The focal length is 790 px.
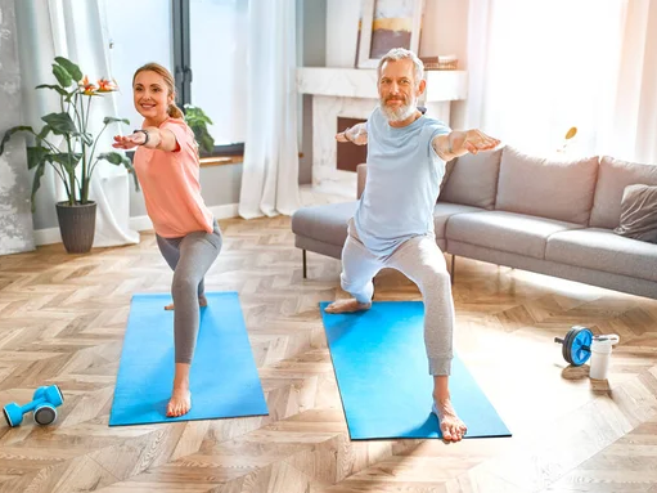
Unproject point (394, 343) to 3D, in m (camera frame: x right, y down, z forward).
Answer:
(0.30, 0.45, 3.67)

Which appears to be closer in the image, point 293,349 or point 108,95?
point 293,349

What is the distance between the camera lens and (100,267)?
4.98m

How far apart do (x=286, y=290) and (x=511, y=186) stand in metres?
1.55

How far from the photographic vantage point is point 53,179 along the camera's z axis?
5.52 m

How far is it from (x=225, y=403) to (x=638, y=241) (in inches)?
91.9

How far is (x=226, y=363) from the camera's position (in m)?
3.43

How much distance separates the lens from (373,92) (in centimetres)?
612

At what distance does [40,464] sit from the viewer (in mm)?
2569

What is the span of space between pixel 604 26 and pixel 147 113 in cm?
318

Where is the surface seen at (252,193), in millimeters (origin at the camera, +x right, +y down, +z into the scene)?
(-627, -436, 6560)

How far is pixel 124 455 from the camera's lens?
8.66 ft

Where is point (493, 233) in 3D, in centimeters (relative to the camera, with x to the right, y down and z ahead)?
(93, -7, 447)

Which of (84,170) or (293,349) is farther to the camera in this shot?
(84,170)

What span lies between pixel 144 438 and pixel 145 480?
0.97 ft

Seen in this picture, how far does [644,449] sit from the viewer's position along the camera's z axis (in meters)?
2.73

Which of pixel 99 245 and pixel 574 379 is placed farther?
pixel 99 245

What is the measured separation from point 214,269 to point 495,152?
1937 millimetres

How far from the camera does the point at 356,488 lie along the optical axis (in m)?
2.46

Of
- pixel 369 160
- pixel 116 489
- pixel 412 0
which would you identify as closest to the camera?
pixel 116 489

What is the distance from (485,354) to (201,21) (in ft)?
12.8

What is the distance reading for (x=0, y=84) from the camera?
4940 mm

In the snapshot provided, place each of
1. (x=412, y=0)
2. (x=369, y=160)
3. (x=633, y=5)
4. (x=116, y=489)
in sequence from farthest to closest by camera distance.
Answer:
(x=412, y=0) > (x=633, y=5) > (x=369, y=160) > (x=116, y=489)
